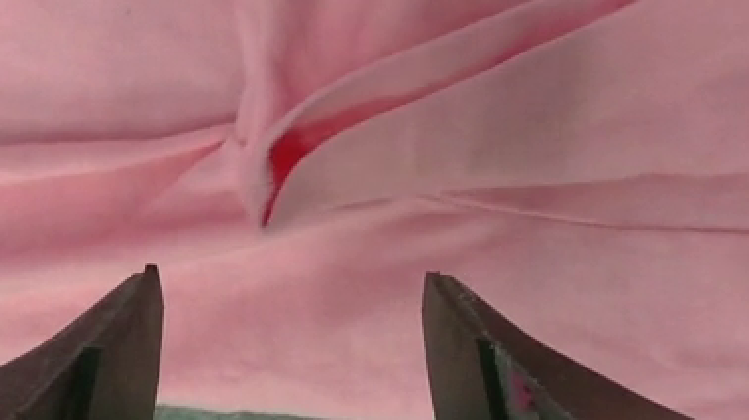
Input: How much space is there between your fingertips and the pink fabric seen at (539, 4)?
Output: The fingertips are 0.080 m from the pink fabric seen at (539, 4).
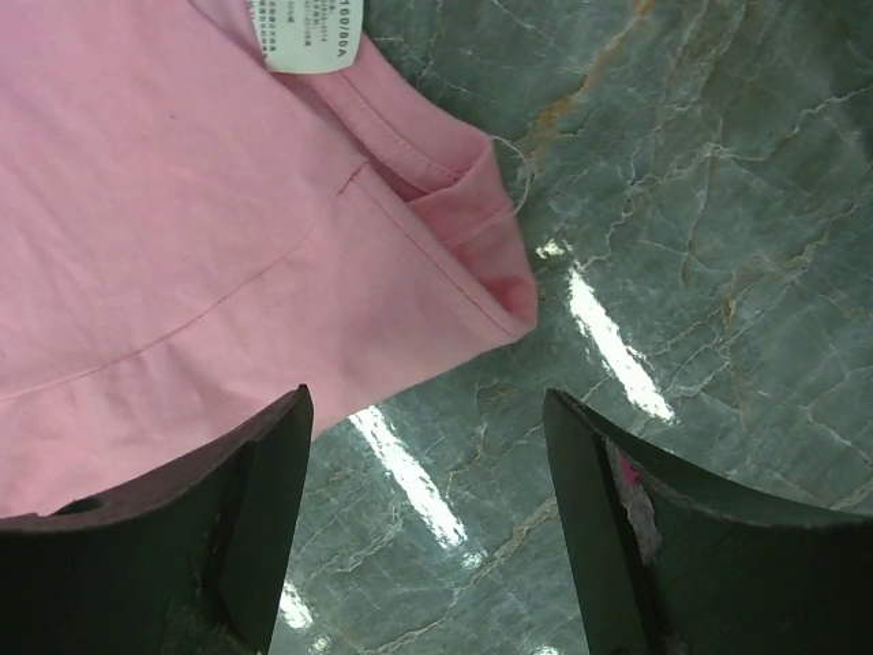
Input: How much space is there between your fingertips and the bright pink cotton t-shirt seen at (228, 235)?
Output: The fingertips are 0.100 m from the bright pink cotton t-shirt seen at (228, 235).
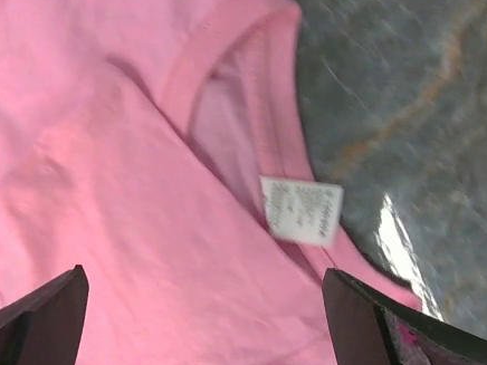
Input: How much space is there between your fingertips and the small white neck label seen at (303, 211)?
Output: The fingertips are 0.090 m from the small white neck label seen at (303, 211).
